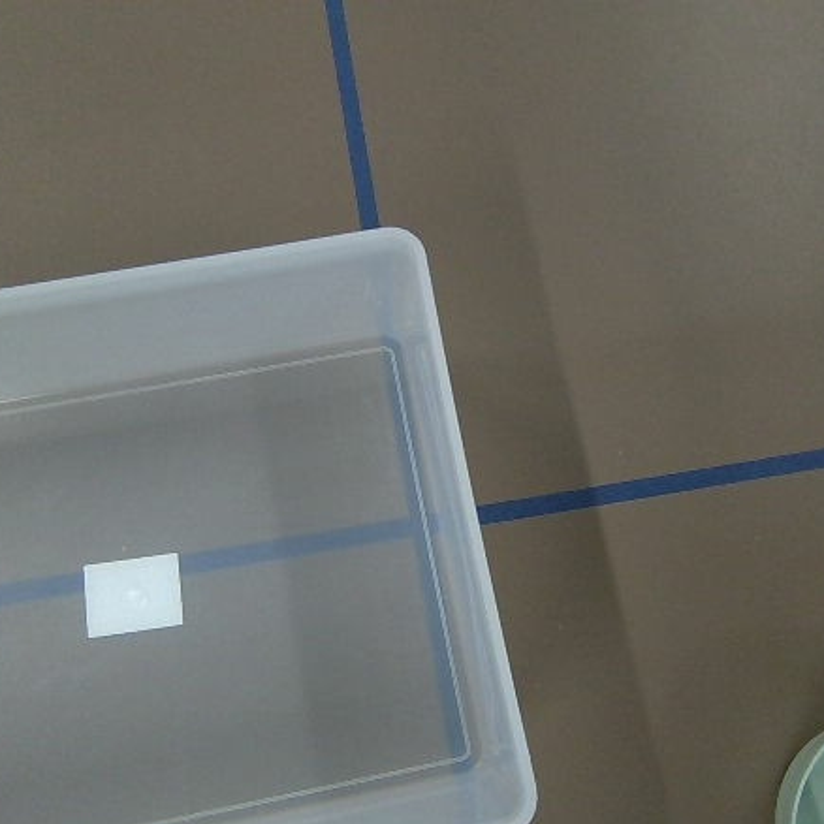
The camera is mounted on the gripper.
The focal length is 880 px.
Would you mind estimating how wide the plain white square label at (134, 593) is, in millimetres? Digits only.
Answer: 44
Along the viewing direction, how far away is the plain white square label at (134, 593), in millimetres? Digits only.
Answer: 421
